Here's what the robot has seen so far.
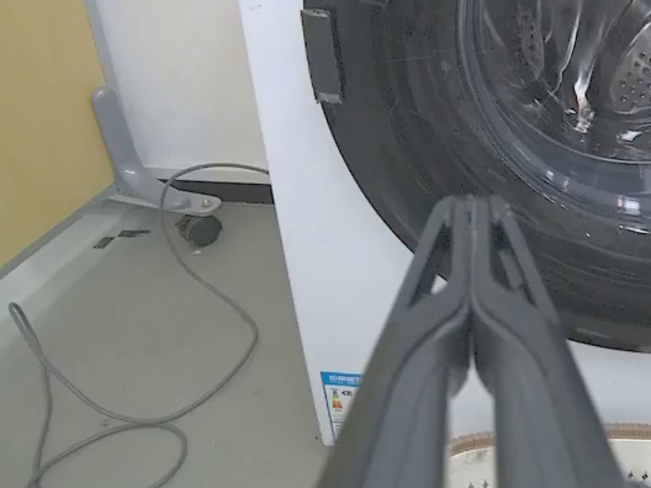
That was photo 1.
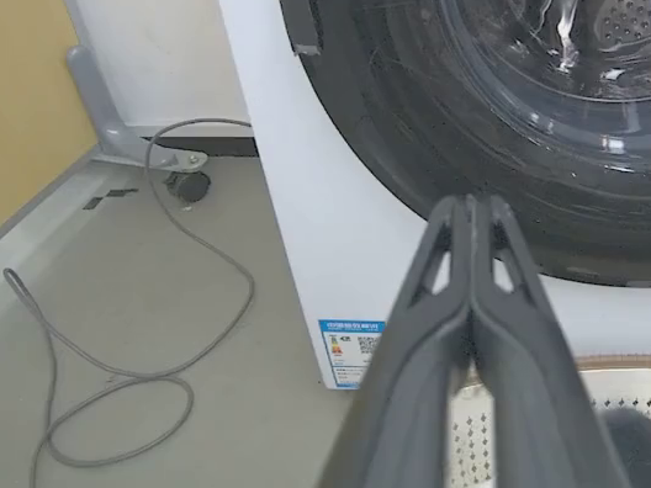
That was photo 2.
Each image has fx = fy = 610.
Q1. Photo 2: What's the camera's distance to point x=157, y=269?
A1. around 1.008m

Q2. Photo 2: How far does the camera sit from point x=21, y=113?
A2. around 1.025m

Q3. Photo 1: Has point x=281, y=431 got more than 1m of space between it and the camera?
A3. no

